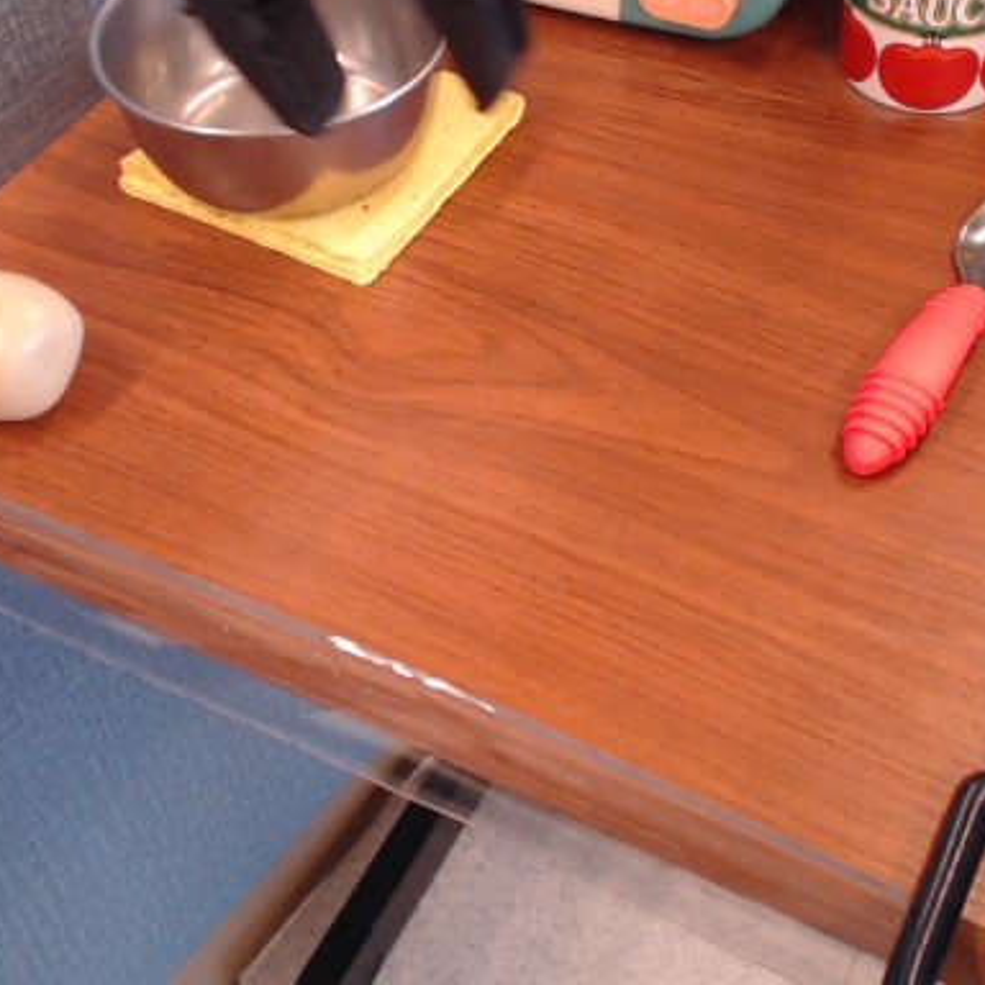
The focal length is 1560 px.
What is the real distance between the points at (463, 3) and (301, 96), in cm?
6.4
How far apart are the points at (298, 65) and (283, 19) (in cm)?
1.3
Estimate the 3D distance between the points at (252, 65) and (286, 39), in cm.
1.1
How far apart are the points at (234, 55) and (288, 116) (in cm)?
2.2
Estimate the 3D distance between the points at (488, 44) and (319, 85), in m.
0.06
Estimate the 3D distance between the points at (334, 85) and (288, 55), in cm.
2.1
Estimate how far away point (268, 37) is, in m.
0.39
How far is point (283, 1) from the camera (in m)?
0.40
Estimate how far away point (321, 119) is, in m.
0.41
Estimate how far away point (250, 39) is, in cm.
39.0
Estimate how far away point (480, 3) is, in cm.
36.4
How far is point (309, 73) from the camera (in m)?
0.41
